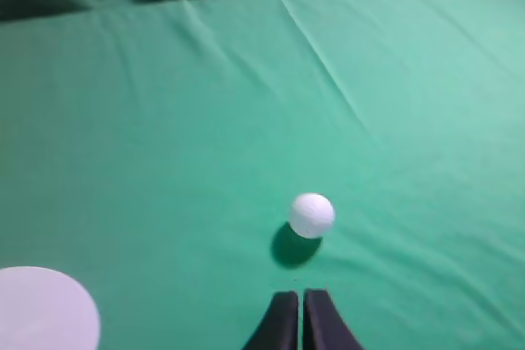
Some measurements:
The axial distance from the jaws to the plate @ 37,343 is 6.8 in.
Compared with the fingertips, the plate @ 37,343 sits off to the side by 7.5 in left.
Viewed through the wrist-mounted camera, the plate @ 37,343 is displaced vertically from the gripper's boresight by 5.5 in down.
